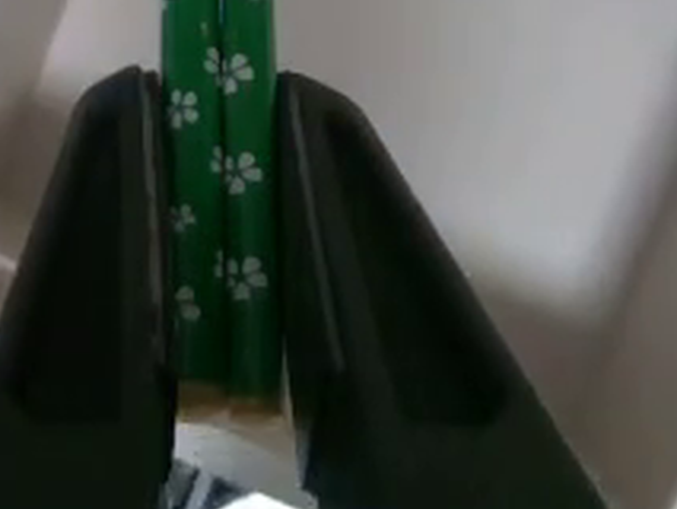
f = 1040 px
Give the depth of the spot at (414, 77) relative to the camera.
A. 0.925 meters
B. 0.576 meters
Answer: B
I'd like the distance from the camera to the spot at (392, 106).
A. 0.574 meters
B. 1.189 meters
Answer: A
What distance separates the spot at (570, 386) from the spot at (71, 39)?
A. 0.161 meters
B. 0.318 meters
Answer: B
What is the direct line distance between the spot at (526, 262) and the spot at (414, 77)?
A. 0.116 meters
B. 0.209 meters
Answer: A
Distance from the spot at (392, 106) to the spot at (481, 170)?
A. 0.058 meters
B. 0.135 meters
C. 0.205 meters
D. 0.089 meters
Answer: A
